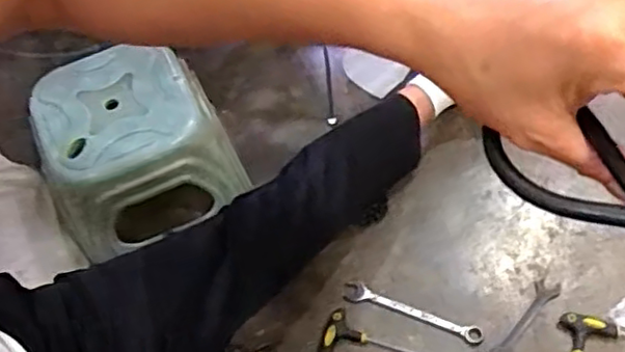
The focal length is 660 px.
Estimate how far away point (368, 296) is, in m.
0.972
